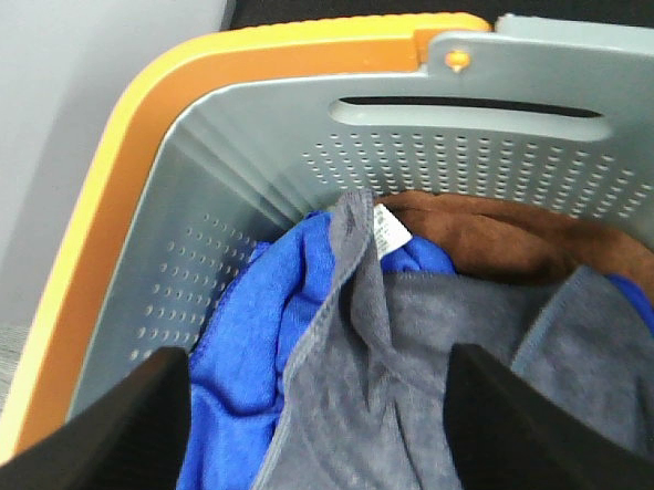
Are the gripper fingertips closer than 9 centimetres to the towel near x=406, y=365?
nope
